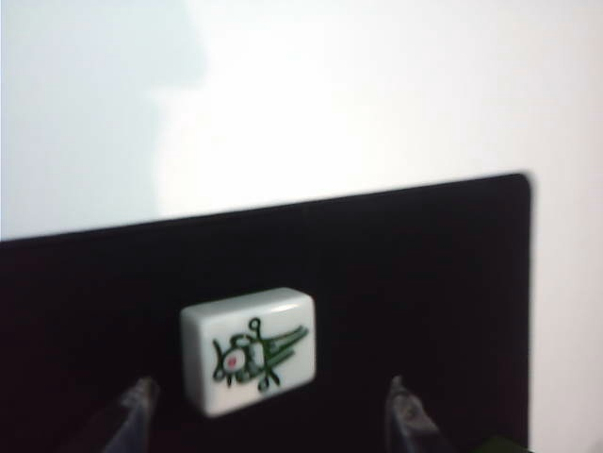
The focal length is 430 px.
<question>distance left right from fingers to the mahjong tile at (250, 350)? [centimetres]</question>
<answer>left by 1.1 cm</answer>
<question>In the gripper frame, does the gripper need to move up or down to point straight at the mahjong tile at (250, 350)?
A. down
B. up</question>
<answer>A. down</answer>
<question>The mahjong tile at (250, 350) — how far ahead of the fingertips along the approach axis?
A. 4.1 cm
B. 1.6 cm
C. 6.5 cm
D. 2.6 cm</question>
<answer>A. 4.1 cm</answer>
